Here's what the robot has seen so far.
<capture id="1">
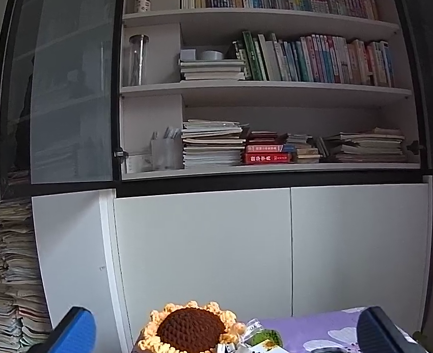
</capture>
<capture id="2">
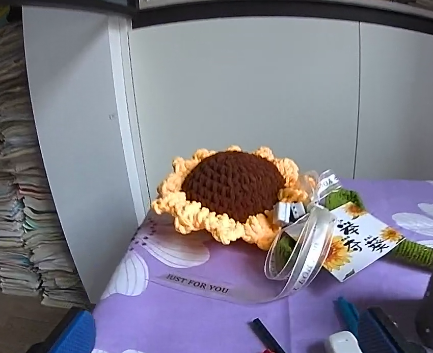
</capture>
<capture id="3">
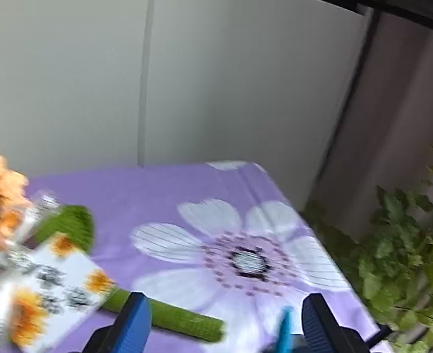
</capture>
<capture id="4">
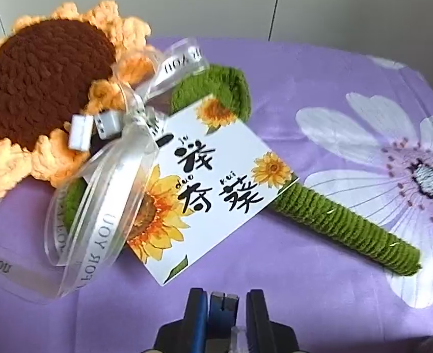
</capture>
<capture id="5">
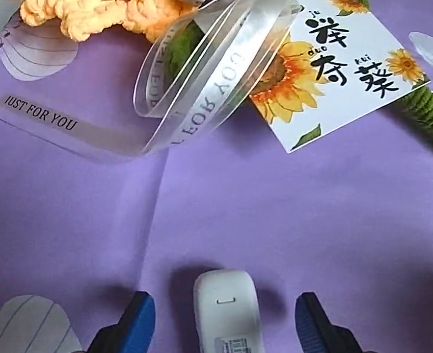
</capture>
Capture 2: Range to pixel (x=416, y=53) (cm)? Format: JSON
{"answer_cm": 60.4}
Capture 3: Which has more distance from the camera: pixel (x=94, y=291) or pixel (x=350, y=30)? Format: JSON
{"answer": "pixel (x=350, y=30)"}
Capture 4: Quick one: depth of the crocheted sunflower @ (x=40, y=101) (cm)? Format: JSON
{"answer_cm": 19.2}
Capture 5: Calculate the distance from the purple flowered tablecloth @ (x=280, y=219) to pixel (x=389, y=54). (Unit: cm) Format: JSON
{"answer_cm": 11.7}
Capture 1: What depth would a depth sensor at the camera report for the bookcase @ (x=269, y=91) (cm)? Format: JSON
{"answer_cm": 100.5}
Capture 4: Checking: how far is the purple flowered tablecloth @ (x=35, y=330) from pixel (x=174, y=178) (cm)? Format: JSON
{"answer_cm": 13.1}
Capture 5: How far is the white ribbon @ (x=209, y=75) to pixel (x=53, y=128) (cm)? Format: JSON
{"answer_cm": 9.8}
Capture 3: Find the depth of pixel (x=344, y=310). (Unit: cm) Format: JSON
{"answer_cm": 30.6}
